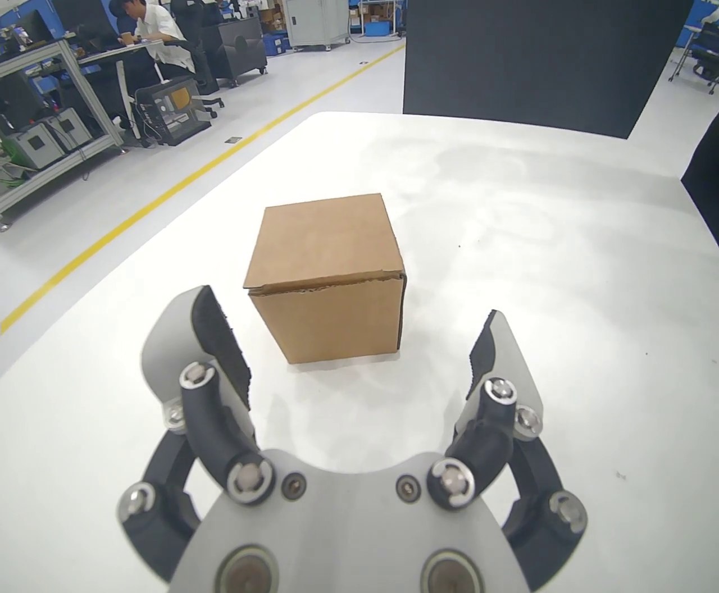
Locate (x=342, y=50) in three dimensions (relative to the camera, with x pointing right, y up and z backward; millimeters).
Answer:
(-138, 4355, -4453)

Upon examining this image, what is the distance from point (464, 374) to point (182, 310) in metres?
0.17

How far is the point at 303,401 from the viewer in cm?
18.5

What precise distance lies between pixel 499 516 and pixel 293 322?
0.507 ft

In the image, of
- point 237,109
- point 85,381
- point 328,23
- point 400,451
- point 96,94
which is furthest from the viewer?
point 328,23

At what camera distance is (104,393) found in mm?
200

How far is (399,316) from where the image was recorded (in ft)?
0.56

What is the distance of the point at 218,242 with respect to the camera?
303mm

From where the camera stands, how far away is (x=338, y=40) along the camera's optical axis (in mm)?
4659

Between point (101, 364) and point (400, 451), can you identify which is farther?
point (101, 364)

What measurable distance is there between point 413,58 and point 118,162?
8.610ft

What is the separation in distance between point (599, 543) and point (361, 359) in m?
0.17

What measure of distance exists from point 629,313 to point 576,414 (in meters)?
0.11

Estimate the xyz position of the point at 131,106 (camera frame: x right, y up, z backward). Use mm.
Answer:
(-1879, 1661, -2129)

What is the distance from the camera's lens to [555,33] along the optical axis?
64.6 cm

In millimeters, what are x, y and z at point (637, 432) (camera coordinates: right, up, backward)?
(175, -81, -147)

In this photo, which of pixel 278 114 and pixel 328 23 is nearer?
pixel 278 114

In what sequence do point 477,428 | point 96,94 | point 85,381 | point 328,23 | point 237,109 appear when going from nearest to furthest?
point 477,428, point 85,381, point 96,94, point 237,109, point 328,23

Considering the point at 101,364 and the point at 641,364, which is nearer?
the point at 641,364

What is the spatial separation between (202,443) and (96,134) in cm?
338.0

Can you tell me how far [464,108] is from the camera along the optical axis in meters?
0.88

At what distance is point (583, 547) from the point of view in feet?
0.39

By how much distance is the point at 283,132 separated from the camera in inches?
88.00
